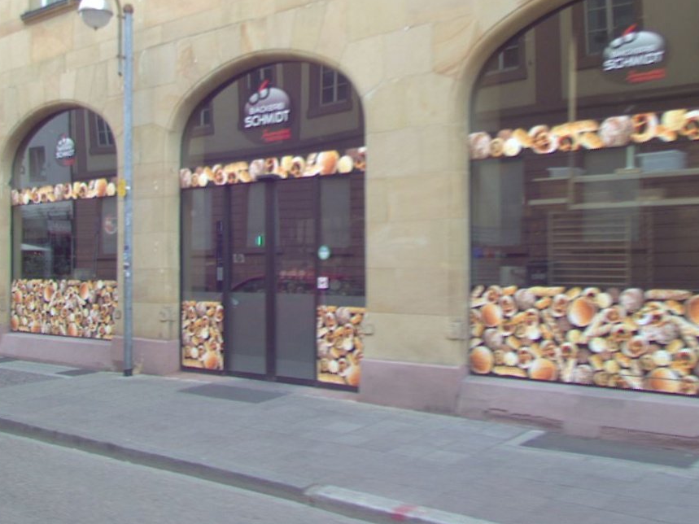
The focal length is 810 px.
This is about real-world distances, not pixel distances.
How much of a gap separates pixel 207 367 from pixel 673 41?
610 centimetres

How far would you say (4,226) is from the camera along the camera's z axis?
493 inches

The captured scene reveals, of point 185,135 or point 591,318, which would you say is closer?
point 591,318

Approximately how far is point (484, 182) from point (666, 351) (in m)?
2.30

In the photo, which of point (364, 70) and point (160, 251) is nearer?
point (364, 70)

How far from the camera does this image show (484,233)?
7.98 meters

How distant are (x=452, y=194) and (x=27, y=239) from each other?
8192 millimetres

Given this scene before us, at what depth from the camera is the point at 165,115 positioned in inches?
393

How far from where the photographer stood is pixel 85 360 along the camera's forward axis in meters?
11.0

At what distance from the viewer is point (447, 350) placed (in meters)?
7.57

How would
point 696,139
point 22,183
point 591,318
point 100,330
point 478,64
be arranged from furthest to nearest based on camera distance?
point 22,183 → point 100,330 → point 478,64 → point 591,318 → point 696,139

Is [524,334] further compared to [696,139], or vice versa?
[524,334]

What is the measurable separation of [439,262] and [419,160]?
960 millimetres

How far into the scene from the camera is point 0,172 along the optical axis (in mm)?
12476

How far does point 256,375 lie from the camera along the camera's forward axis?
9.50 m

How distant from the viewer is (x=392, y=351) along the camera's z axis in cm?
792

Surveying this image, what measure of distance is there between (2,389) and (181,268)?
257 centimetres

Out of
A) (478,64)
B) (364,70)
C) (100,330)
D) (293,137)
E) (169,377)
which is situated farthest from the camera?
(100,330)

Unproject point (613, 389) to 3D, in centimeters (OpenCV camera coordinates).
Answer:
(215, 101, 684)

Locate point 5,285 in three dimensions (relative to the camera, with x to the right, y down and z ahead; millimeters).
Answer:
(-5464, 355, 12526)

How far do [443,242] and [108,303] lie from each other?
5434mm

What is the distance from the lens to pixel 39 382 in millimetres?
10023

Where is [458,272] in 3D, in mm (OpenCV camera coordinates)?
(990, 89, 7564)
